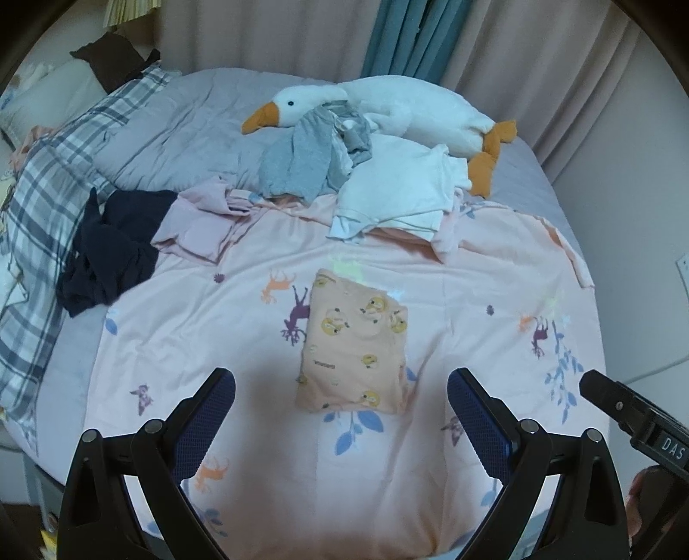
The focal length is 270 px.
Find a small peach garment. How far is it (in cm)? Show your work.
Location: (352, 354)
Edge pixels: (306, 338), (404, 353)
Span in pixels = sqrt((404 - 306)^2 + (353 - 338)^2) = 99 px
Real span: about 18.2 cm
Distance from the camera = focal length * real span / span in pixels = 270 * 18.2 / 99 = 49.6 cm
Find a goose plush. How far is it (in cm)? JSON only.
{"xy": [422, 111], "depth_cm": 65.2}
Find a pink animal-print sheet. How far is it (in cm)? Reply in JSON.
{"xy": [288, 483], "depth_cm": 36.3}
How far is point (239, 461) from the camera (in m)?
0.367
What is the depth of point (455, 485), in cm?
38.9
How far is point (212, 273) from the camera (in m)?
0.516
